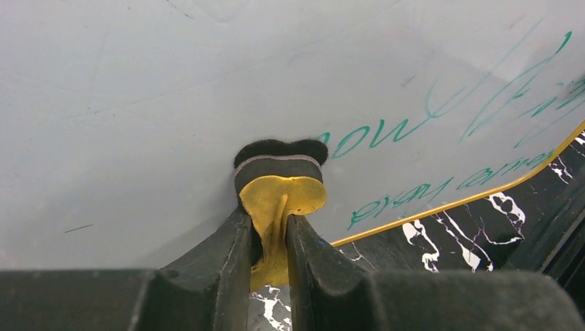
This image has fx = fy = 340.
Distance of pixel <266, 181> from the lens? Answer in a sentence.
I'd say 121 millimeters.

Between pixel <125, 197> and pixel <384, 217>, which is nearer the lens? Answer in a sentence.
It looks like pixel <125, 197> is nearer.

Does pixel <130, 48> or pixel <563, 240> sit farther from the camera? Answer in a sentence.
I think pixel <563, 240>.

